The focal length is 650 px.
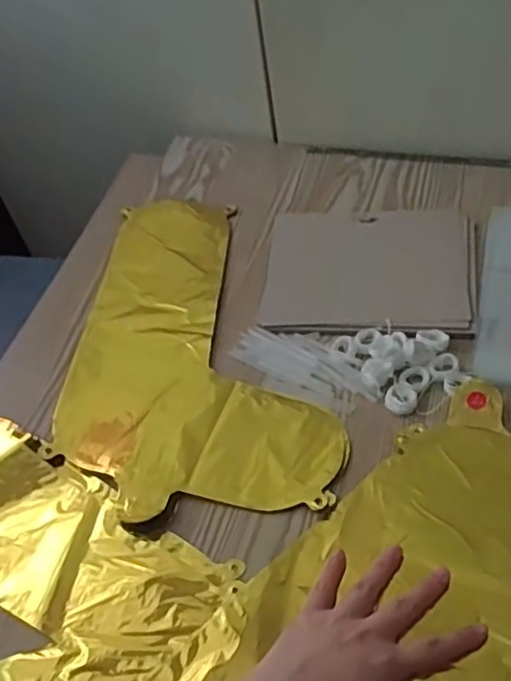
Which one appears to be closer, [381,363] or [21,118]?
[381,363]

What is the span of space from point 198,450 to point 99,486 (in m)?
0.084

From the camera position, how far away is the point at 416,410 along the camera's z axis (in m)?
0.536

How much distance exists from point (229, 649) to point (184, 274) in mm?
404

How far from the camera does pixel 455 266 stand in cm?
66.8

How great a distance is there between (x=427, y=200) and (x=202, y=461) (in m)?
0.406

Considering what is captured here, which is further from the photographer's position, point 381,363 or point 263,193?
point 263,193

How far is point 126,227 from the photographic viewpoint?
779mm

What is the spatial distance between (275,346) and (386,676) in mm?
322

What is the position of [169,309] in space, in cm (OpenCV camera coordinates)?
(-8.2, -2.4, 67.4)

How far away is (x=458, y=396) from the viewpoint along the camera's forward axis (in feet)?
1.727

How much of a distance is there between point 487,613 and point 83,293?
19.74 inches

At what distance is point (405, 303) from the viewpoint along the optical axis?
655mm

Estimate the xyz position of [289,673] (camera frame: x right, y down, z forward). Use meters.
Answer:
(0.019, 0.195, 0.351)

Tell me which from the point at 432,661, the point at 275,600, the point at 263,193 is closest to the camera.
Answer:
the point at 432,661

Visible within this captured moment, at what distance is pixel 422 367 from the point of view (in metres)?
0.557

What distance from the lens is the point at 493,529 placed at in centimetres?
44.1

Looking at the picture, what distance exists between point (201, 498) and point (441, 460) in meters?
0.189

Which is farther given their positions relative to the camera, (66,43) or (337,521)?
(66,43)

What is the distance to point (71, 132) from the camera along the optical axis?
53.64 inches

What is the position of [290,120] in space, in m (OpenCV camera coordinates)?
(0.047, -0.249, 0.848)

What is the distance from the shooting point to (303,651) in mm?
364

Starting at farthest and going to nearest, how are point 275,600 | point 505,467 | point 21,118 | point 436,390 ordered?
point 21,118 > point 436,390 > point 505,467 > point 275,600
